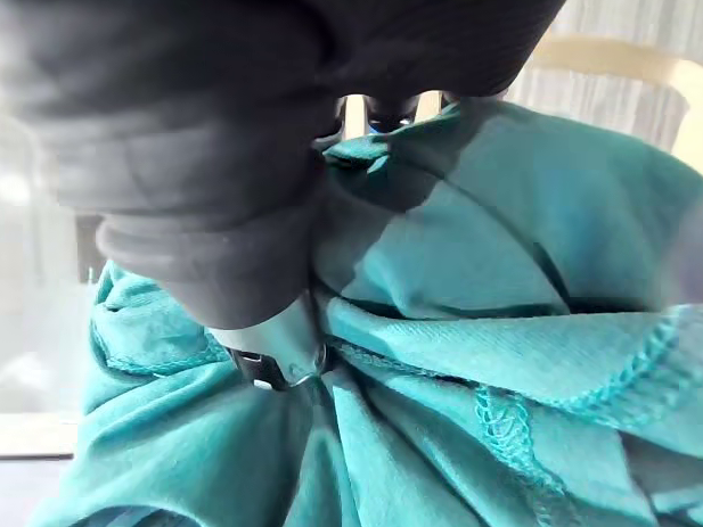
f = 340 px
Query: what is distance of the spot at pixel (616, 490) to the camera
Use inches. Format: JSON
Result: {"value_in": 2.5}
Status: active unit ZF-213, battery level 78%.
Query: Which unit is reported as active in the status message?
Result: The active unit is ZF-213.
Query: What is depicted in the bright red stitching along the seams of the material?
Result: The stitching is not red; it is teal.
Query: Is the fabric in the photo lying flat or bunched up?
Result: The fabric is bunched up in loose folds.
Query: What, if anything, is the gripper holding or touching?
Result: The gripper is grasping a piece of teal fabric.
